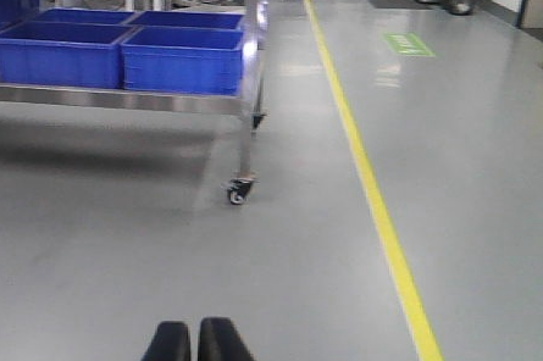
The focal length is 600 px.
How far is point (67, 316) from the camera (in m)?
1.613
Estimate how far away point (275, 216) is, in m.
2.119
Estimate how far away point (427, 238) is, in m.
2.014
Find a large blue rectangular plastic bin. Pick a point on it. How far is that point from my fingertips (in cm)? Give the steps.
Where the fingertips would meet: at (198, 359), depth ≈ 12.0 cm
Large blue rectangular plastic bin: at (166, 59), depth ≈ 205.2 cm
Ahead = object depth - fingertip depth = 205.2 - 12.0 = 193.2 cm
Right of the fingertips ≈ -10.4 cm
Down from the fingertips ≈ -53.7 cm
Straight-line distance = sqrt(ahead^2 + right^2 + down^2) = sqrt(193.2^2 + (-10.4)^2 + (-53.7)^2) = 200.8 cm
